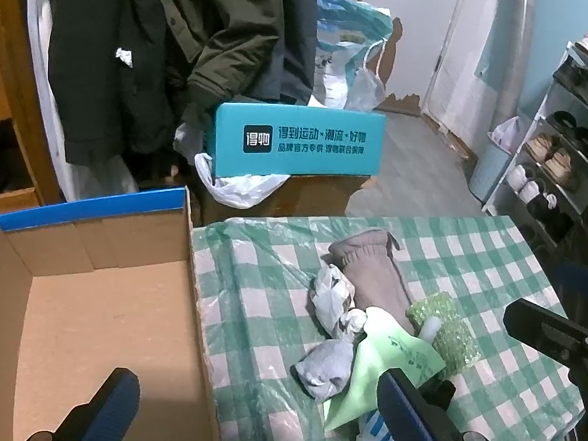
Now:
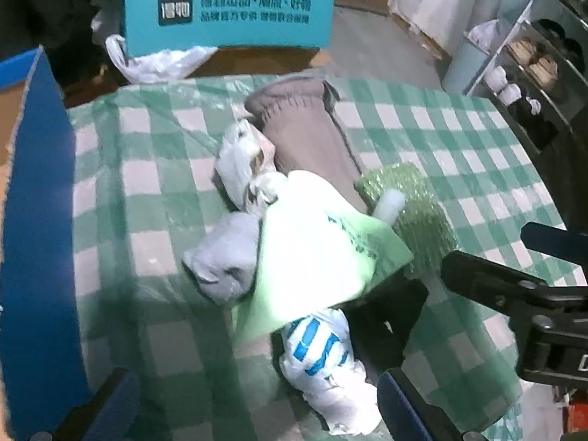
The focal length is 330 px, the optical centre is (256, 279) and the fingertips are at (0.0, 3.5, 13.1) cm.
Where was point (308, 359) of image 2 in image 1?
[379, 435]
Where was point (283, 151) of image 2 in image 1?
[360, 291]
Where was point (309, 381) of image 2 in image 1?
out of view
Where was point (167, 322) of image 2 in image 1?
[281, 411]
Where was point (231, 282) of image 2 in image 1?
[330, 386]
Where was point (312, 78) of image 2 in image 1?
[379, 230]
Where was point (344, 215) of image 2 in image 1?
[402, 339]
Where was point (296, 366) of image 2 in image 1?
[371, 440]
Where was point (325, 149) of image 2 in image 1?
[387, 287]
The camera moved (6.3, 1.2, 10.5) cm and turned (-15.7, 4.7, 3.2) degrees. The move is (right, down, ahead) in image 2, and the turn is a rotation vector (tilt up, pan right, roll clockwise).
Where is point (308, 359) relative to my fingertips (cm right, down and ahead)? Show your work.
Same point in image 1: (379, 435)
Lens distortion: too large to triangulate
Estimated depth ≈ 18.7 cm
Right of the camera ≈ 3.0 cm
Down from the camera ≈ 4.7 cm
Offset = (right, down, depth) − fingertips = (3.0, 4.7, 18.7) − (0.0, 3.5, 13.1) = (3.0, 1.2, 5.6) cm
Would the fingertips close on that exact spot? no
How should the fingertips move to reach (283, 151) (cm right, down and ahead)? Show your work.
Same point in image 1: (360, 291)
Lens distortion: too large to triangulate
Estimated depth ≈ 24.5 cm
Right of the camera ≈ 2.1 cm
Down from the camera ≈ -10.1 cm
Offset = (right, down, depth) − fingertips = (2.1, -10.1, 24.5) − (0.0, 3.5, 13.1) = (2.1, -13.6, 11.4) cm
Would the fingertips close on that exact spot? no
